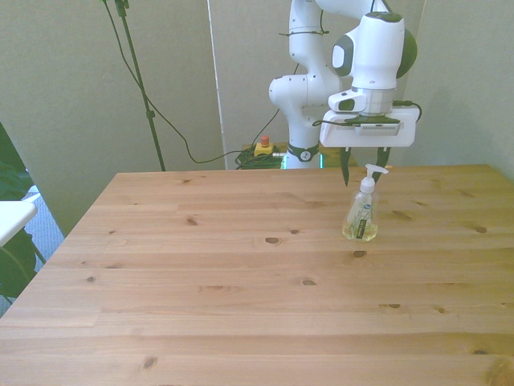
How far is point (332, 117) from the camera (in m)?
0.651
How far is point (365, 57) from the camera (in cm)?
59.2
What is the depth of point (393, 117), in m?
0.652
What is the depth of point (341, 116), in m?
0.647
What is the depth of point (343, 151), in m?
0.698
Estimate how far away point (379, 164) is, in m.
0.708
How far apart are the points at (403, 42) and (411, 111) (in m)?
0.138
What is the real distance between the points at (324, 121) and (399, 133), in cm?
16.0
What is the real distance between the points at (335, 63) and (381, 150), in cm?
21.3
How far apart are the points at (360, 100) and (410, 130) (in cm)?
13.7
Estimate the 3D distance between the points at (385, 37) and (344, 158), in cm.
24.7
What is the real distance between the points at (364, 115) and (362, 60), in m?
0.105
